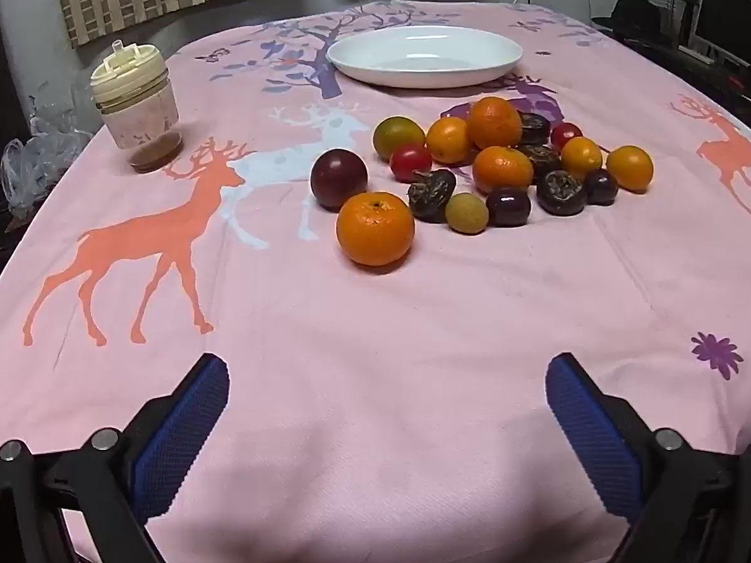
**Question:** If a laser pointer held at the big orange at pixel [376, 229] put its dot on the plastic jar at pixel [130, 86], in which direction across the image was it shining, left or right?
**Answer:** left

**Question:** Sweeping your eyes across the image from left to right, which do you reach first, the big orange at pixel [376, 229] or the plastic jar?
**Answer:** the plastic jar

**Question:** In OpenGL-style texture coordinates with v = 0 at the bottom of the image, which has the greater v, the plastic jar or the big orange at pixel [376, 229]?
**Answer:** the plastic jar

